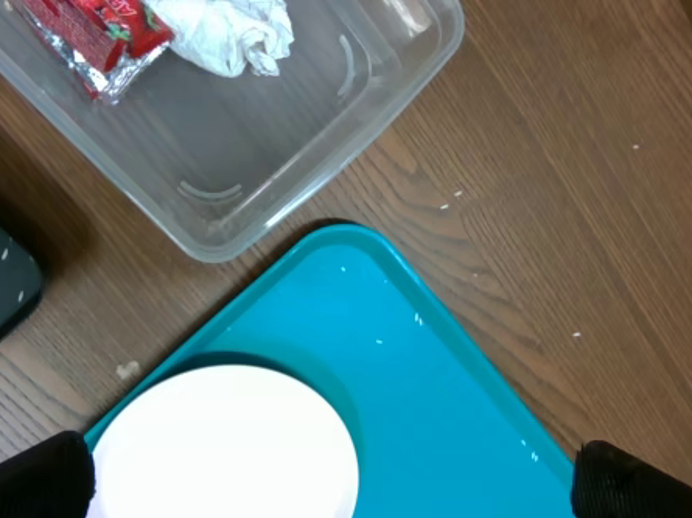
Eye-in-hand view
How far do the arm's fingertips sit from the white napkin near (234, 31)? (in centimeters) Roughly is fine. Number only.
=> 26
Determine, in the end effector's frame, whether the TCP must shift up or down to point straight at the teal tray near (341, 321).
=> down
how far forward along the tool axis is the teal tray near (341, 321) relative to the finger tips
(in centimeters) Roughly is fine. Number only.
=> 25
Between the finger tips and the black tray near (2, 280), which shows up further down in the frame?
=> the finger tips
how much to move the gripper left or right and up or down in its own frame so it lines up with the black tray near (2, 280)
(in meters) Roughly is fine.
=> left by 0.20, then down by 0.06
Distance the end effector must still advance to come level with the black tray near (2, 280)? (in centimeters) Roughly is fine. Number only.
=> 20
